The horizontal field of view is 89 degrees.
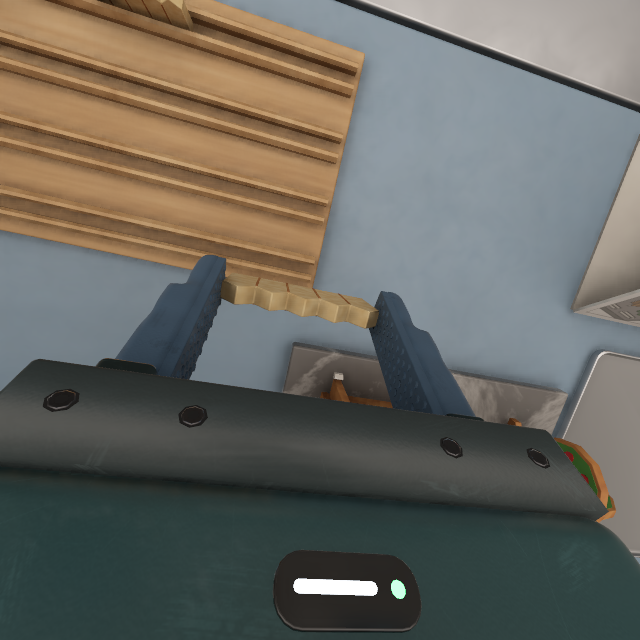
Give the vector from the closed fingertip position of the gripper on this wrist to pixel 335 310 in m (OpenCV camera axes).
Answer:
(0.015, 0.008, -0.014)

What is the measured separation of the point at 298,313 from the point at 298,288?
26 millimetres

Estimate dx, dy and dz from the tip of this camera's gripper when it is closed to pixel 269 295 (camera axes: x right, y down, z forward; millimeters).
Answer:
(-12, 2, -19)

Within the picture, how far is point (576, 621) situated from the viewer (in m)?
0.045

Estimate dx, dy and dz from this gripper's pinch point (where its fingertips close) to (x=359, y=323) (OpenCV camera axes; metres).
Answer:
(0.026, 0.014, -0.009)

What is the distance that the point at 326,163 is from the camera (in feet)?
0.971

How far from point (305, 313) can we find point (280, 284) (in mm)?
30

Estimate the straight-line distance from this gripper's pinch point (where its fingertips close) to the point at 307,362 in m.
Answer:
0.187

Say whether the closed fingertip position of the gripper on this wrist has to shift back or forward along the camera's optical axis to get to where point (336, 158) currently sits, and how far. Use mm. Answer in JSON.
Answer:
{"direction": "forward", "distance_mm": 134}

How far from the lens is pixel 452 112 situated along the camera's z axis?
30.6 centimetres

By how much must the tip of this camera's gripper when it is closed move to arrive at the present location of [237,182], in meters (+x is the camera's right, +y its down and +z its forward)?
(-0.064, -0.107, 0.131)

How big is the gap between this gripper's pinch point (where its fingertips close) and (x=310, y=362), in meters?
0.187

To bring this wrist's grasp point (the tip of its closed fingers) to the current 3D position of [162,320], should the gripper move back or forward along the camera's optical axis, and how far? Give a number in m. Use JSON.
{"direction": "back", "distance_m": 0.057}

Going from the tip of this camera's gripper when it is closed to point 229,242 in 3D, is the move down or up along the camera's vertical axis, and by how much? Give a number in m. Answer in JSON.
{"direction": "up", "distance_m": 0.057}

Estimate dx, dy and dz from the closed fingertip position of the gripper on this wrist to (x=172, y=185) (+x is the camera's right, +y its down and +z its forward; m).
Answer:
(-0.117, -0.102, 0.125)

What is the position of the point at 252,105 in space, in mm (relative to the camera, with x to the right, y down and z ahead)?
(-56, -179, 272)

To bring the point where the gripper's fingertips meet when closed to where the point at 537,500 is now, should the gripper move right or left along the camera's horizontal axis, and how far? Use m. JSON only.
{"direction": "right", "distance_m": 0.049}

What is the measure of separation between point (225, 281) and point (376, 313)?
0.219 ft

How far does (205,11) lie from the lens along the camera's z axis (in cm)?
24.9

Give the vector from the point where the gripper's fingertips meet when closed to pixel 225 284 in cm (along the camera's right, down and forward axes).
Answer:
(-3.1, -0.2, -1.8)
